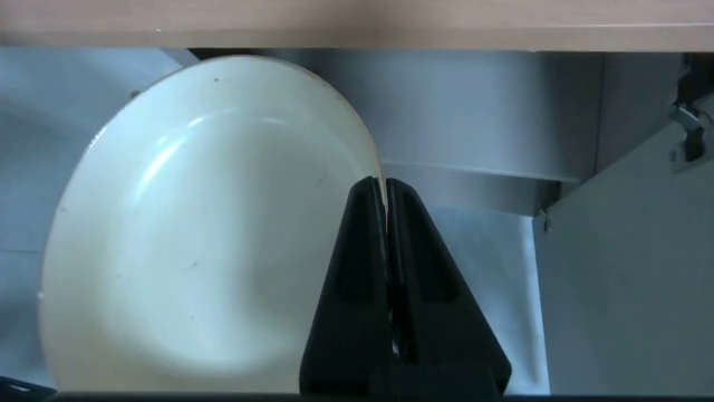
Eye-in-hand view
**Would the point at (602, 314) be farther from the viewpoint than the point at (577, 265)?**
No

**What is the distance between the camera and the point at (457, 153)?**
53.8 centimetres

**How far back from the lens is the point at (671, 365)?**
30.6 centimetres

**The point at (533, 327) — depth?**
81.9 centimetres

